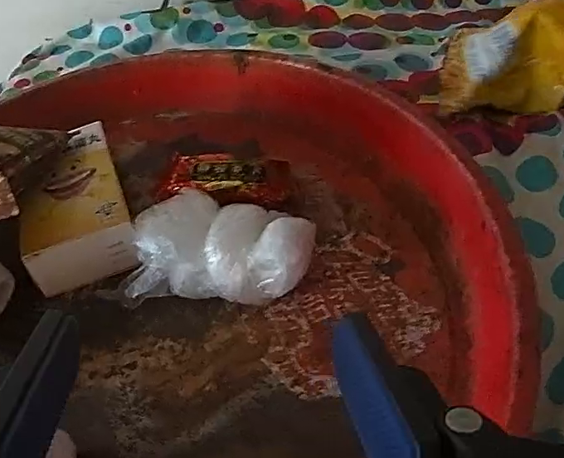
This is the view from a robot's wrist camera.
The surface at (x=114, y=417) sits 177 mm from the camera.
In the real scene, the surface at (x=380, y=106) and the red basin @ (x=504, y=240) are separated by 98 mm, point to point.
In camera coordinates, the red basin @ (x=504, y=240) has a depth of 174 mm.
